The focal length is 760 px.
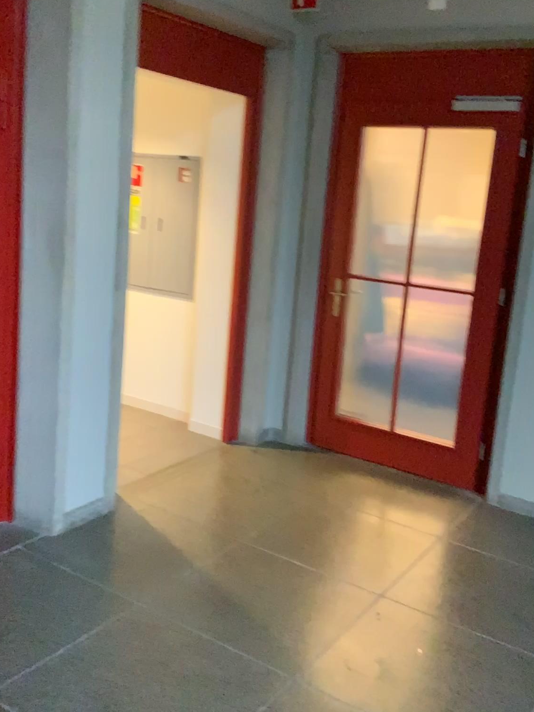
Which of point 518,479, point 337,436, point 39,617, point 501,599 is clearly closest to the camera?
point 39,617

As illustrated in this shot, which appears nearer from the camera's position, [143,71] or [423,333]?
[143,71]

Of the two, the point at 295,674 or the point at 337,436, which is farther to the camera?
the point at 337,436

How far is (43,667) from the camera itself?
2.49m

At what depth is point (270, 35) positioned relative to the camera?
4181 mm

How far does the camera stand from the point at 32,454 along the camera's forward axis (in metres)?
3.33

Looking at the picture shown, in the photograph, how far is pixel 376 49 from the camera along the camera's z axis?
4123 mm

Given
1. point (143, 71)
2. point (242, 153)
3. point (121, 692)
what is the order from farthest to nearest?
point (242, 153) > point (143, 71) > point (121, 692)

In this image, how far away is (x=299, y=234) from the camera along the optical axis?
15.0 feet

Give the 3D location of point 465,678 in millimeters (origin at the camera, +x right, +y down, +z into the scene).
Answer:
(667, 1078, 2612)

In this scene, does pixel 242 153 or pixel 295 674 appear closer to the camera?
pixel 295 674

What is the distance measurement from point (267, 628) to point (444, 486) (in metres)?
1.77

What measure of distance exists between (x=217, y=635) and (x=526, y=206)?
254 cm

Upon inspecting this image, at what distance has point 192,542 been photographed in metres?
3.38

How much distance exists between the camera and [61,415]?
10.9ft

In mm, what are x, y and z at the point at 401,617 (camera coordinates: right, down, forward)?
(510, 987, 2926)

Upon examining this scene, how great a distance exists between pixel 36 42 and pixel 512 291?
8.42 ft

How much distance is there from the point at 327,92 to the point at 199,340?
168 cm

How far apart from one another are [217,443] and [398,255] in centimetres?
158

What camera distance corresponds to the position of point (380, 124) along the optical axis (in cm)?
423

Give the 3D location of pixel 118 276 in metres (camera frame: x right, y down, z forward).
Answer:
(-0.69, -0.37, 3.48)

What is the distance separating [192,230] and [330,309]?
100cm

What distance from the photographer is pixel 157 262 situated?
4.92 metres
